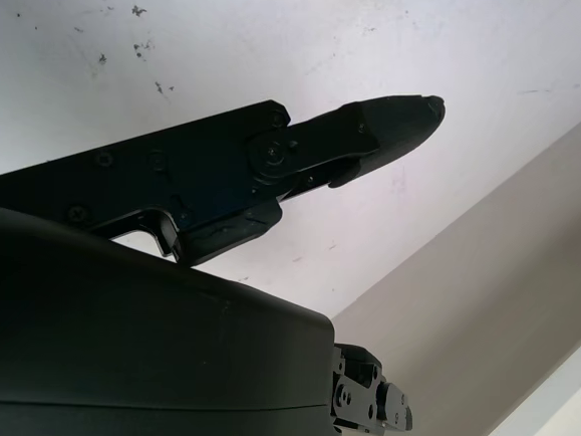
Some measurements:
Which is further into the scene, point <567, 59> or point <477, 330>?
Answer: point <477, 330>
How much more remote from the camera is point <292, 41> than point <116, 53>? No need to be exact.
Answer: roughly 56 millimeters
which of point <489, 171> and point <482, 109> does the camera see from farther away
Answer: point <489, 171>
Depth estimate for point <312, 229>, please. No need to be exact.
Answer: roughly 419 millimeters
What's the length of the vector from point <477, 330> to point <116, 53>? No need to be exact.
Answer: roughly 637 millimeters
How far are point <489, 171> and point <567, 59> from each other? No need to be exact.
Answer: roughly 182 millimeters
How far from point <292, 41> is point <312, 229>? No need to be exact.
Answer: roughly 204 millimeters
